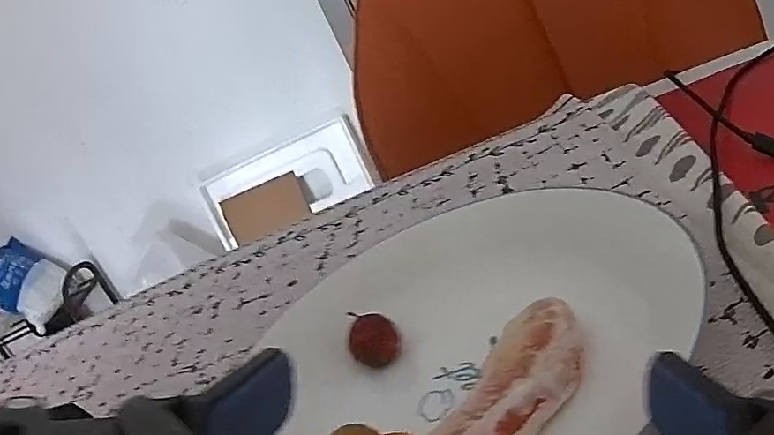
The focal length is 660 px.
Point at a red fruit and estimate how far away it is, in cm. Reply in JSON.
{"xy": [376, 341], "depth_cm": 29.5}
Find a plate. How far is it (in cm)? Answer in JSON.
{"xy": [612, 253], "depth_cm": 27.3}
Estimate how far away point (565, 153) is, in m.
0.42
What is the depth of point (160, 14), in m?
1.58
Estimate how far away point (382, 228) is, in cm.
44.3
